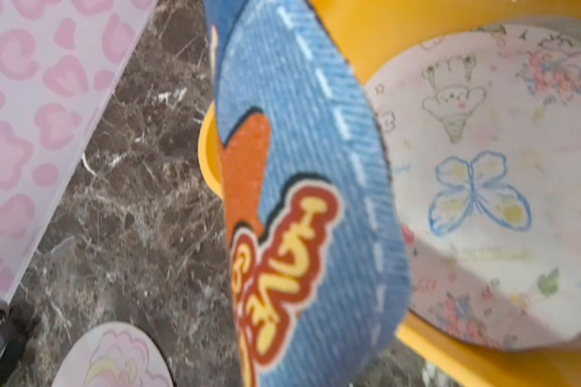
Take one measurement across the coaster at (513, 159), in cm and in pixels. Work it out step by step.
Real size ≈ 19.6 cm
Edge pixels: (484, 31), (549, 345)
Size in the image = √((549 − 484)² + (345 − 31)²) = 321 px
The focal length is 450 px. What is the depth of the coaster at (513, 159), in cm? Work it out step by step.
Depth = focal length × real size ÷ size in the image = 450 × 19.6 ÷ 321 = 27.5 cm
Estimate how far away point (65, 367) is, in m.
0.458
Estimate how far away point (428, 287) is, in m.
0.283
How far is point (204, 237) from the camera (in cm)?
42.2
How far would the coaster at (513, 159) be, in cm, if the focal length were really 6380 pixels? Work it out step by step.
Depth = focal length × real size ÷ size in the image = 6380 × 19.6 ÷ 321 = 389.6 cm
